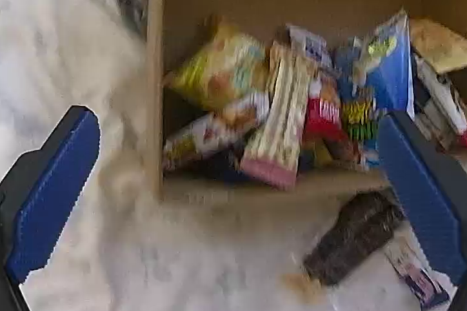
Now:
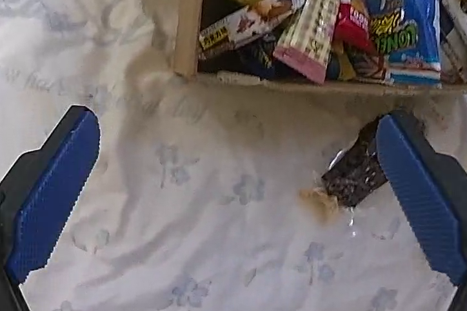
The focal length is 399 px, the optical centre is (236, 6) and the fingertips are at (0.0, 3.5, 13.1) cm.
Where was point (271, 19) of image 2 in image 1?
[237, 128]
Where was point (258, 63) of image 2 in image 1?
[228, 167]
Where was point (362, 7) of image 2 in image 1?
[333, 94]
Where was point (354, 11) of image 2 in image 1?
[324, 104]
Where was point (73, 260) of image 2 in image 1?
out of view
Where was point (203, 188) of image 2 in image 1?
[186, 283]
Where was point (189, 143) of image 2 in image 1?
[169, 241]
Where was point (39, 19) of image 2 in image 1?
[8, 125]
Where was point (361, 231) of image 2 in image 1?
[346, 307]
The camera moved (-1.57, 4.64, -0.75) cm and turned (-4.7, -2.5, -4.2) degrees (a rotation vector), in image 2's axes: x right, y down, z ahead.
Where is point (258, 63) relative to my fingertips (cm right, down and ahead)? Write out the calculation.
Match in image 1: (228, 167)
Lens distortion: too large to triangulate
Estimated depth ≈ 26.0 cm
Right of the camera = (x - centre x) × depth / focal length = (258 - 236) × 26.0 / 399 = 1.4 cm
Down from the camera = (y - centre y) × depth / focal length = (63 - 6) × 26.0 / 399 = 3.7 cm
From the fingertips = (right, down, depth) - fingertips = (1.4, 3.7, 26.0) - (0.0, 3.5, 13.1) = (1.4, 0.2, 12.9) cm
Is that point where the fingertips would close? no
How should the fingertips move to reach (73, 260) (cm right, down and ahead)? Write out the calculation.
Match in image 1: out of view, so can't triangulate
Estimated depth ≈ 19.7 cm
Right of the camera ≈ -10.2 cm
Down from the camera ≈ 16.0 cm
From the fingertips = (right, down, depth) - fingertips = (-10.2, 16.0, 19.7) - (0.0, 3.5, 13.1) = (-10.2, 12.5, 6.6) cm
Is that point where the fingertips would close? no
